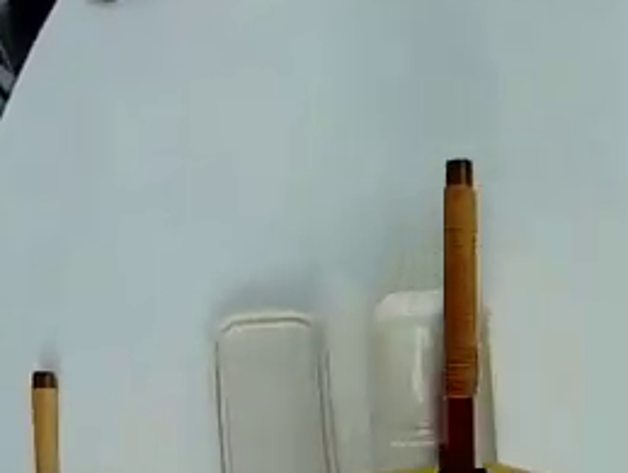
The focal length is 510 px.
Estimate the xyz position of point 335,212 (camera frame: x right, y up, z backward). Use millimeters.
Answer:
(11, 12, -264)

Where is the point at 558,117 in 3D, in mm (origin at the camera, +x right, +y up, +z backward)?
(138, 70, -264)

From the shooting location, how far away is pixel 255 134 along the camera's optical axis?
0.958 ft

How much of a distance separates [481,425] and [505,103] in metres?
0.18

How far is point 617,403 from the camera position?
0.659ft

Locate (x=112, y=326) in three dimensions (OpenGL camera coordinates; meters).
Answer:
(-0.112, -0.047, -0.262)

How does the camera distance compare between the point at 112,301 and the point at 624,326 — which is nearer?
the point at 624,326

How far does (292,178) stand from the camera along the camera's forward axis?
27.7 cm

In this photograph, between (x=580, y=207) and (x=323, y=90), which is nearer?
(x=580, y=207)

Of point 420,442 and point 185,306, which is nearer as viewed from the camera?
point 420,442

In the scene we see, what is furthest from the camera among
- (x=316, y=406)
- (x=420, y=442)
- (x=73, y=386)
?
(x=73, y=386)

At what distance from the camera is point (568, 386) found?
0.686 ft

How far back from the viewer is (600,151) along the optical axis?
25.2 cm

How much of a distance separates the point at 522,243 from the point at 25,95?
0.37 meters

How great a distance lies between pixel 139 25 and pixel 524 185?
29.9 cm

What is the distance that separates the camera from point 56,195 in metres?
0.30

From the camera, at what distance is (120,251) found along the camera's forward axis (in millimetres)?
279

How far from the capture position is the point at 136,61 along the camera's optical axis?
337 mm

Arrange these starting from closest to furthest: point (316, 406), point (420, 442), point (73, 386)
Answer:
point (420, 442) < point (316, 406) < point (73, 386)

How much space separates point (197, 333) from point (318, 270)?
0.07 metres

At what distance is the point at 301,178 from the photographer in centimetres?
27.6

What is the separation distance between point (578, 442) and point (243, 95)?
0.871 feet

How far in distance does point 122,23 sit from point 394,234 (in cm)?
27.6
